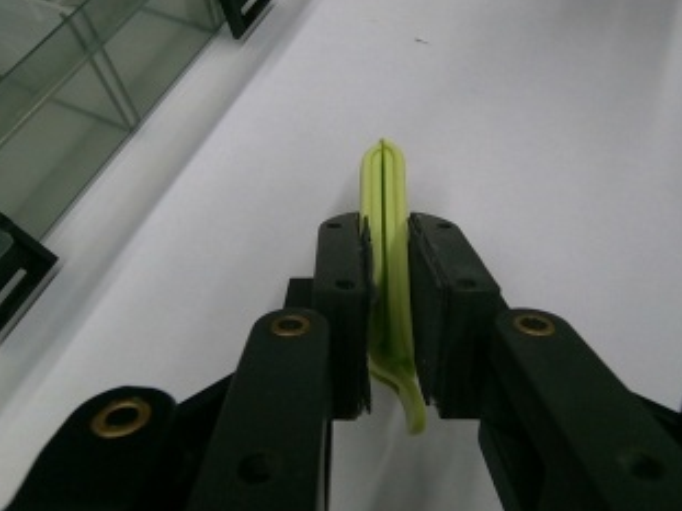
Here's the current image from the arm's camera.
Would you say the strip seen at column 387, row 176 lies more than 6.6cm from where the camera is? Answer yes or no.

Yes

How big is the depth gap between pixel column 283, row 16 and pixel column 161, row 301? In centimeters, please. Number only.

4.8

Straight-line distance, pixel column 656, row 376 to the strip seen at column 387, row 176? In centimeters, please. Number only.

8.5

